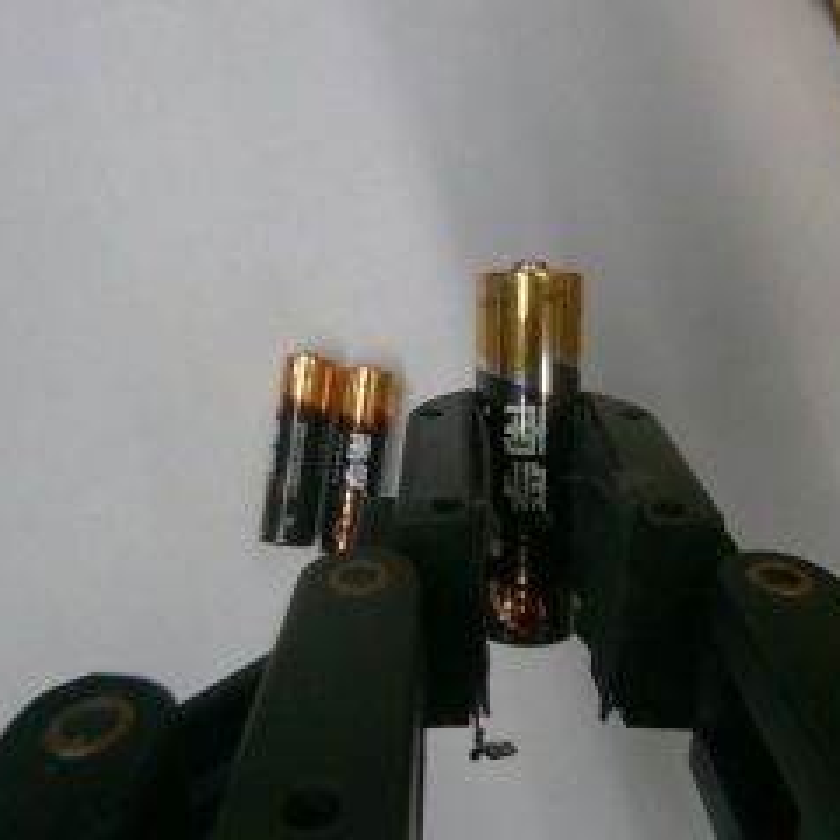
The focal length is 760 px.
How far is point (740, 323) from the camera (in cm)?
21.8
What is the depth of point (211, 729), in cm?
6.3
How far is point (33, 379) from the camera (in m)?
0.208
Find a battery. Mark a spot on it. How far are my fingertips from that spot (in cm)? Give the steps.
Where the fingertips would meet: pixel (510, 463), depth: about 11.2 cm
Battery: pixel (306, 407), depth: about 19.7 cm
Forward = object depth - fingertip depth = 19.7 - 11.2 = 8.5 cm
Right of the fingertips: about -4.6 cm
Down from the fingertips: about -0.9 cm
Distance = sqrt(forward^2 + right^2 + down^2) = sqrt(8.5^2 + (-4.6)^2 + (-0.9)^2) = 9.7 cm
